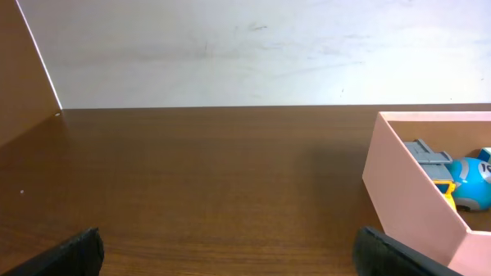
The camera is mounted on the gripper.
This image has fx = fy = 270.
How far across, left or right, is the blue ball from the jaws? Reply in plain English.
About 26.3 cm right.
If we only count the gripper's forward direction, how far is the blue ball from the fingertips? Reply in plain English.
Around 17.7 cm forward.
